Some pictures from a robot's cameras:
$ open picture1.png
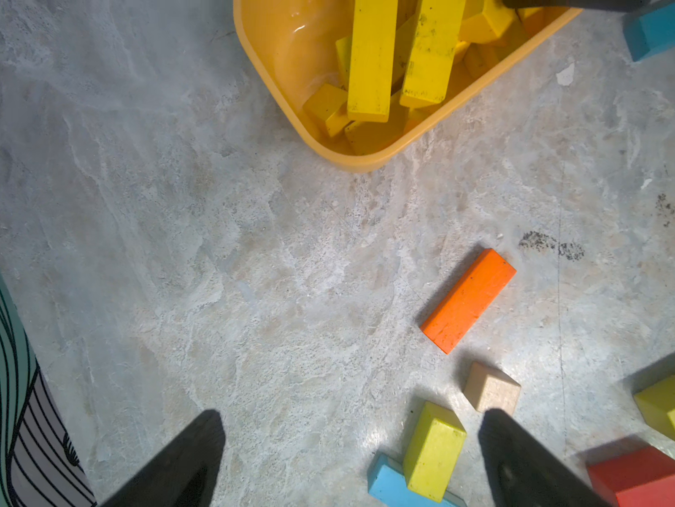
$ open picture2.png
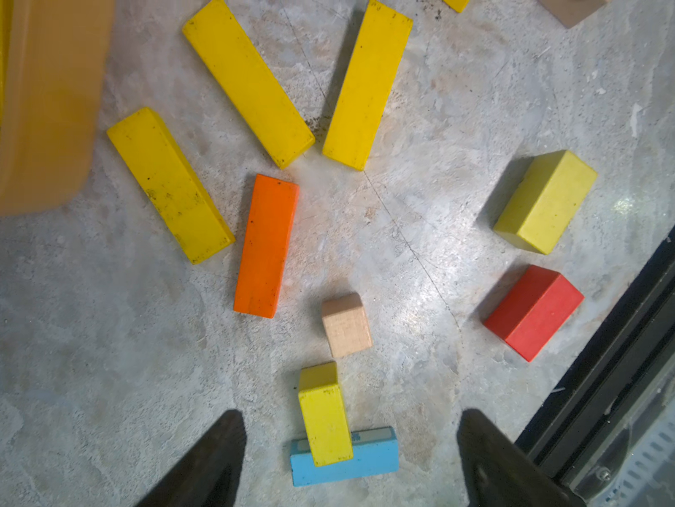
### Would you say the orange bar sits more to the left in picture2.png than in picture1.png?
yes

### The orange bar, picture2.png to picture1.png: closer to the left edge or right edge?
right edge

